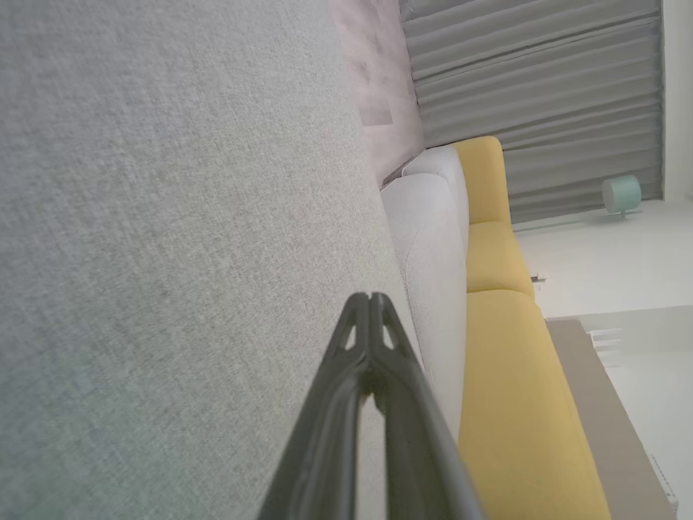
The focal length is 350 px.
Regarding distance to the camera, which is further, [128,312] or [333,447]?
[128,312]

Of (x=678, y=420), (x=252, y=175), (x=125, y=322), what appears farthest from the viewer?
(x=678, y=420)

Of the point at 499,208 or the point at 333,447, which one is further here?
the point at 499,208

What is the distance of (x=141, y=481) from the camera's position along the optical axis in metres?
0.12

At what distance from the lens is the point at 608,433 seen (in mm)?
1114

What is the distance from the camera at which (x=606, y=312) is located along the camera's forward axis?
68.38 inches

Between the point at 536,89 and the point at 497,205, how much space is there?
1.27 meters

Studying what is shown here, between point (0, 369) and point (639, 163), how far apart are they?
405.1cm

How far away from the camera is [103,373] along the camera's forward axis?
0.11m

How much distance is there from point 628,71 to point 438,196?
9.435 feet

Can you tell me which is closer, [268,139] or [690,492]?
[268,139]

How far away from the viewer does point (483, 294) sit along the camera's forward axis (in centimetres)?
165.4

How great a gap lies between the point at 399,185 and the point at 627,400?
4.740 ft

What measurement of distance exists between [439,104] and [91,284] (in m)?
3.66

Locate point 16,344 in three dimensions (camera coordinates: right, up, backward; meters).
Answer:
(-0.090, -0.023, -0.096)

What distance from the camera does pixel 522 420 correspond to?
916 mm

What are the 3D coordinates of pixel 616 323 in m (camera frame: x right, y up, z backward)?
(1.401, -0.331, -1.725)

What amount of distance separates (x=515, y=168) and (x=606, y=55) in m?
1.11

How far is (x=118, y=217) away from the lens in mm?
125

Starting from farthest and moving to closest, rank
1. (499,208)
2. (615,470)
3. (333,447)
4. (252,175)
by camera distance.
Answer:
(499,208), (615,470), (252,175), (333,447)

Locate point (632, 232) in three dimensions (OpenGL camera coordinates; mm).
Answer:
(2190, 211, -2557)

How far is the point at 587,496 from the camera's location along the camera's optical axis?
69.9 centimetres

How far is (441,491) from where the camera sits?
5.0cm
